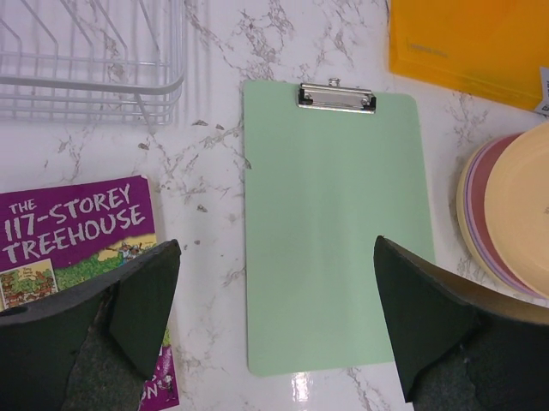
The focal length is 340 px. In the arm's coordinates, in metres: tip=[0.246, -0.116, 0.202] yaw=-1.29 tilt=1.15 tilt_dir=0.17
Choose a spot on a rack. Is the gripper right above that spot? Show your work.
Rack: pixel (82, 60)
Where the gripper would land: (232, 273)
Error right in the image ≈ -0.158 m
Error up in the image ≈ 0.209 m
Image right, in the arm's axes = (cos(yaw), sin(yaw)) = (cos(-1.29), sin(-1.29)) = (0.277, -0.961)
Image up, in the arm's axes = (-sin(yaw), cos(yaw)) = (0.961, 0.277)
Move = error right × image right + error up × image up = -0.158 × (0.277, -0.961) + 0.209 × (0.961, 0.277) = (0.157, 0.210) m
Target = tip + move = (0.246, -0.116) + (0.157, 0.210) = (0.403, 0.094) m
Distance to move = √(0.157² + 0.210²) = 0.262 m
Lined up (within 0.02 m)? 0.262 ≥ 0.02, so no
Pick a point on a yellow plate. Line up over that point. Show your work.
Yellow plate: pixel (517, 193)
Where the gripper would land: (232, 273)
Error right in the image ≈ 0.319 m
Error up in the image ≈ 0.090 m
Image right, in the arm's axes = (cos(yaw), sin(yaw)) = (cos(-1.29), sin(-1.29)) = (0.277, -0.961)
Image up, in the arm's axes = (-sin(yaw), cos(yaw)) = (0.961, 0.277)
Move = error right × image right + error up × image up = 0.319 × (0.277, -0.961) + 0.090 × (0.961, 0.277) = (0.175, -0.282) m
Target = tip + move = (0.246, -0.116) + (0.175, -0.282) = (0.421, -0.398) m
Distance to move = √(0.175² + (-0.282)²) = 0.332 m
Already lined up (within 0.02 m)? 0.332 ≥ 0.02, so no
